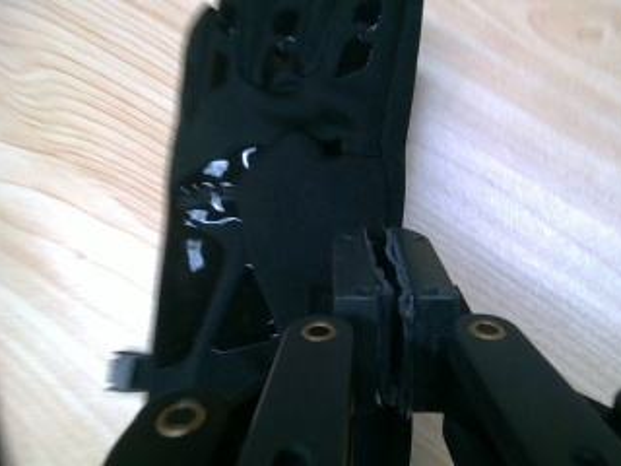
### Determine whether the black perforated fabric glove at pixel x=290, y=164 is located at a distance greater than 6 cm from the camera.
Yes.

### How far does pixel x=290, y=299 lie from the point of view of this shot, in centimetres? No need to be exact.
~12 cm.

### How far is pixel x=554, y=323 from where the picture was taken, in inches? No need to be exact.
~5 in.

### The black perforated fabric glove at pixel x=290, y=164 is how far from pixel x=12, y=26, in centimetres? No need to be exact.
~18 cm.

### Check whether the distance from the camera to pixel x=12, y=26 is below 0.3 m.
Yes.

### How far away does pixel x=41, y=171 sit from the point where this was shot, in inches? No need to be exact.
~7 in.

